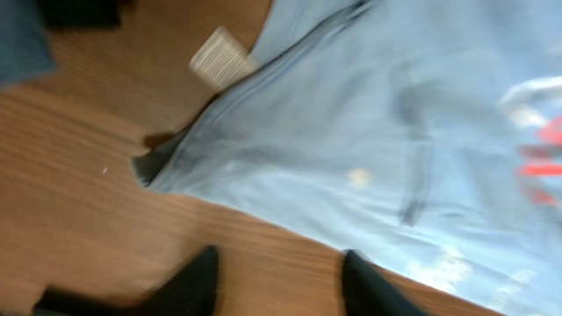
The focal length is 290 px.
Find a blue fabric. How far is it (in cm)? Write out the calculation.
Position in the image: (356, 146)
Edge pixels: (140, 157), (521, 157)
Size in pixels = 521 − 140 = 381 px
Actual size ≈ 25.4 cm
Distance from the camera = focal length × actual size / size in pixels = 290 × 25.4 / 381 = 19.3 cm
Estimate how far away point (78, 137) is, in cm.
18.2
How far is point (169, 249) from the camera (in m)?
0.237
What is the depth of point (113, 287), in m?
0.264
